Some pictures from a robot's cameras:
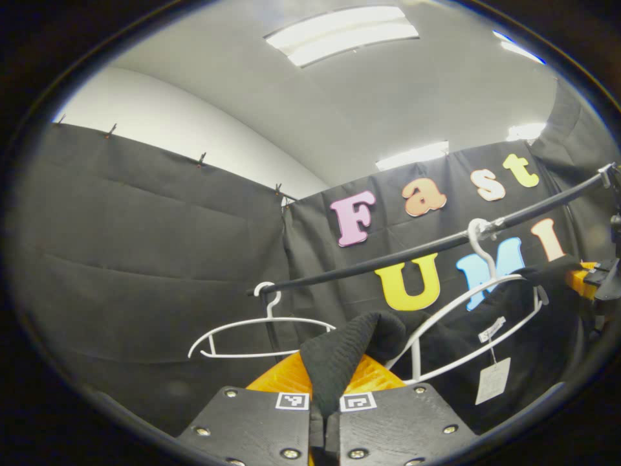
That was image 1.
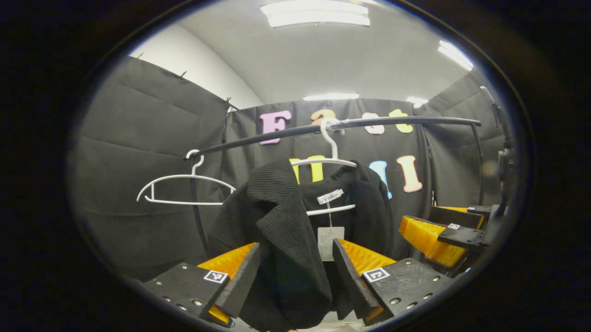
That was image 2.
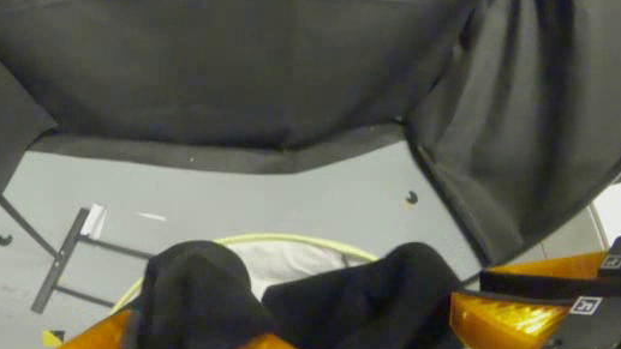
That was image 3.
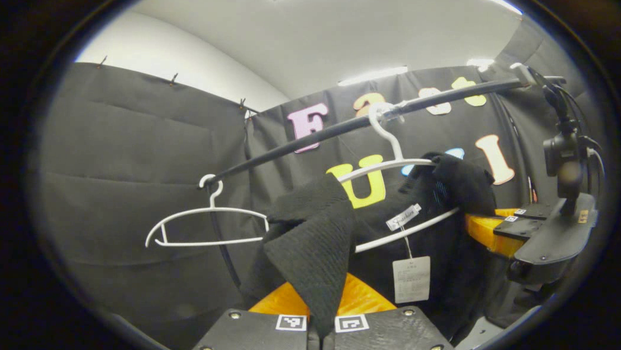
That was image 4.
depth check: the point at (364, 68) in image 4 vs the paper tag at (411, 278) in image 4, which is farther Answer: The more distant is the point at (364, 68) in image 4.
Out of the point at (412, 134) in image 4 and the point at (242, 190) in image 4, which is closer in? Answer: The nearer one is the point at (412, 134) in image 4.
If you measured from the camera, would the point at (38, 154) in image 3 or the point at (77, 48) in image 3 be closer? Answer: That would be the point at (77, 48) in image 3.
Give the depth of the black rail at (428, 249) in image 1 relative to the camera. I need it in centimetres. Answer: Its depth is about 26.1 centimetres.
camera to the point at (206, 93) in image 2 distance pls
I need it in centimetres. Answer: The depth is 107.0 centimetres.
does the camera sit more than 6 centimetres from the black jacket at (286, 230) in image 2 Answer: Yes.
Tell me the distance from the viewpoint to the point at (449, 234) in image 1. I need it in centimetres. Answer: Depth: 84.9 centimetres.
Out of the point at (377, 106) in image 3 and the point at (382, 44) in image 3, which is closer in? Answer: The point at (382, 44) in image 3, it seems.
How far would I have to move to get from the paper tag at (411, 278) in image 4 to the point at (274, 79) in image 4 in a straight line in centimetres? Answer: That's roughly 294.7 centimetres.
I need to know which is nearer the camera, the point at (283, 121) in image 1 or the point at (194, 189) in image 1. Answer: The point at (194, 189) in image 1 is closer.
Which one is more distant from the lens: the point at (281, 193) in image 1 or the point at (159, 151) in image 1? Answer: It would be the point at (281, 193) in image 1.
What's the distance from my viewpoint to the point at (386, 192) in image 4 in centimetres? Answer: I'd estimate 87.9 centimetres.
